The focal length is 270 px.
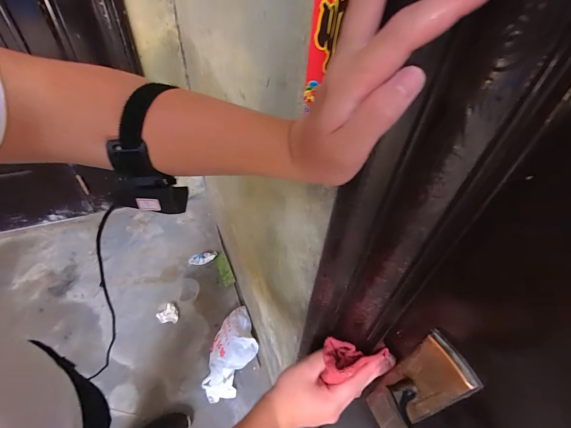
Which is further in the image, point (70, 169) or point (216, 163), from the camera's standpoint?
point (70, 169)

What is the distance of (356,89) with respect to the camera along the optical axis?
0.554ft

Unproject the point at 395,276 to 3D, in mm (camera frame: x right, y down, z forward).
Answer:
(112, 63, 275)

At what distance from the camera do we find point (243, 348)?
1309 millimetres

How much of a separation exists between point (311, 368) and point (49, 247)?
7.593 ft

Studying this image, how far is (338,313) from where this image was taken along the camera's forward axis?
0.38 m

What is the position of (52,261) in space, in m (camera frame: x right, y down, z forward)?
(-1.521, 0.308, 1.775)

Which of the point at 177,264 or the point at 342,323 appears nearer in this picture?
the point at 342,323

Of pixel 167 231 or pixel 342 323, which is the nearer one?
pixel 342 323

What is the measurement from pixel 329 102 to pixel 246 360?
1.39 metres

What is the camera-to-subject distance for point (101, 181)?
2015 millimetres

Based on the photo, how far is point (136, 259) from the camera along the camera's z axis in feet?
6.07

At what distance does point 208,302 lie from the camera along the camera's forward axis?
1638 mm

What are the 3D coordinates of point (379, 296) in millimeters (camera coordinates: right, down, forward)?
(106, 94, 308)

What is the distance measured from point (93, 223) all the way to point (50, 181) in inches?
16.12

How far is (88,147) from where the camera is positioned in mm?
247

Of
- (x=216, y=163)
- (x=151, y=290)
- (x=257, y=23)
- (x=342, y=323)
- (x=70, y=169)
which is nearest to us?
(x=216, y=163)

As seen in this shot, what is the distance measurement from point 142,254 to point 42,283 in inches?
23.88

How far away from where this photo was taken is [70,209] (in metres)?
2.04

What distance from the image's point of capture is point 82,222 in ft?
6.67

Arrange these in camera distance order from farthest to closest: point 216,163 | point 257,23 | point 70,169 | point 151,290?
point 70,169, point 151,290, point 257,23, point 216,163

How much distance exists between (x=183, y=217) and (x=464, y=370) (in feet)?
7.21

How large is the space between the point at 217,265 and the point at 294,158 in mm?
1697
